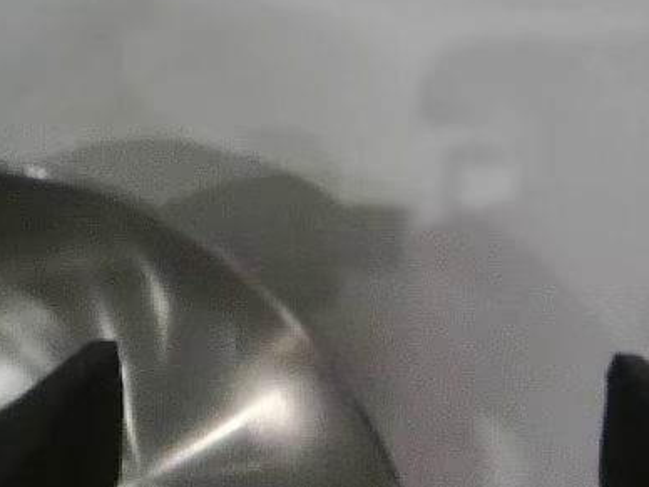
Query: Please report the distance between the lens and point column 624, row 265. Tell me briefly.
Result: It's about 277 mm away.
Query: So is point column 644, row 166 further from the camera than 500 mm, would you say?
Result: nope
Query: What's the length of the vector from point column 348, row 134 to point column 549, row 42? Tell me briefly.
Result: Best guess: 76 mm.
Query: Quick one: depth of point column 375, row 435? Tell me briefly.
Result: Close to 306 mm.
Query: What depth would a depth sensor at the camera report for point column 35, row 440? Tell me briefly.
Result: 96 mm.
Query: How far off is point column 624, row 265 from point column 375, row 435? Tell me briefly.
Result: Close to 104 mm.
